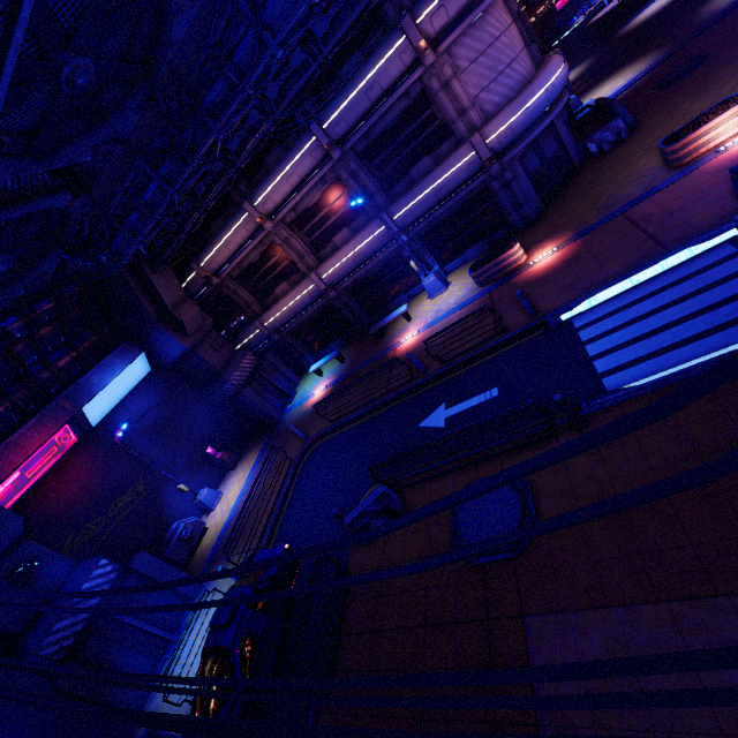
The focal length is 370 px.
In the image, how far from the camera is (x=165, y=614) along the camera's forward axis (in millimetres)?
13555

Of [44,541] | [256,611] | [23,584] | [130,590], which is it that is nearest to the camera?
[130,590]

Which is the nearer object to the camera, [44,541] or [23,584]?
[23,584]

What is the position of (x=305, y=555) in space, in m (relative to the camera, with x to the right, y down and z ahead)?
(-0.25, 0.74, 1.46)

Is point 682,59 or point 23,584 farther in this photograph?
point 682,59

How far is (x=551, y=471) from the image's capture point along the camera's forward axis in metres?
7.94

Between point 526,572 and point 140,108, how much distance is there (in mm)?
13600

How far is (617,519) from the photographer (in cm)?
647

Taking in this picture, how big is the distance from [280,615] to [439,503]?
10.9 m

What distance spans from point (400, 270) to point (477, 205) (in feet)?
16.2

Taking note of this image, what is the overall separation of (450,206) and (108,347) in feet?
61.9

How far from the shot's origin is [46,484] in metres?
15.5

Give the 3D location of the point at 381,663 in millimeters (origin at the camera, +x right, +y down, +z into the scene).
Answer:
(249, 6048, 7574)

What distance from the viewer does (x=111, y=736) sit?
1108 centimetres

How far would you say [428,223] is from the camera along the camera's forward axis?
18203 mm

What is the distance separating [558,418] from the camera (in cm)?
898

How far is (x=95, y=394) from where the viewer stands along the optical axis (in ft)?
57.2

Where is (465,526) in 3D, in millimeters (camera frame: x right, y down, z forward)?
(2169, 3546, 8312)

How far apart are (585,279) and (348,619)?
11774 millimetres

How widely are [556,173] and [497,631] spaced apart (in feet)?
61.1

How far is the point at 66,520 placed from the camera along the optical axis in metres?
15.5

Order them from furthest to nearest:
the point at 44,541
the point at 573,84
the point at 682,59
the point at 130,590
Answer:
the point at 573,84
the point at 682,59
the point at 44,541
the point at 130,590

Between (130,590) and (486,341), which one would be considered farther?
(486,341)
